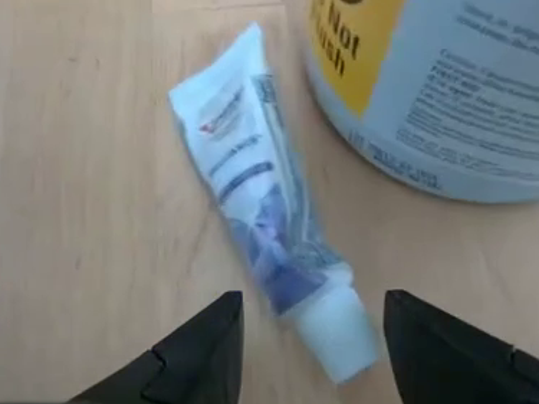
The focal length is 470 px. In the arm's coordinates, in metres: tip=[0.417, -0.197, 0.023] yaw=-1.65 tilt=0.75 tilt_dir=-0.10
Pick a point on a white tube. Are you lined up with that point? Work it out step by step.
White tube: pixel (269, 219)
Where the gripper would land if lowered vertically: (310, 314)
Error right in the image: about -0.010 m
Error up in the image: about 0.022 m
Image right, in the arm's axes = (cos(yaw), sin(yaw)) = (cos(-1.65), sin(-1.65)) = (-0.079, -0.997)
Image up, in the arm's axes = (-sin(yaw), cos(yaw)) = (0.997, -0.079)
Move = error right * image right + error up * image up = -0.010 * (-0.079, -0.997) + 0.022 * (0.997, -0.079) = (0.023, 0.008) m
Goal = tip + move = (0.417, -0.197) + (0.023, 0.008) = (0.440, -0.189) m
Length of the move = sqrt(0.023^2 + 0.008^2) = 0.024 m
Lined up (within 0.02 m)? 0.024 >= 0.02, so no
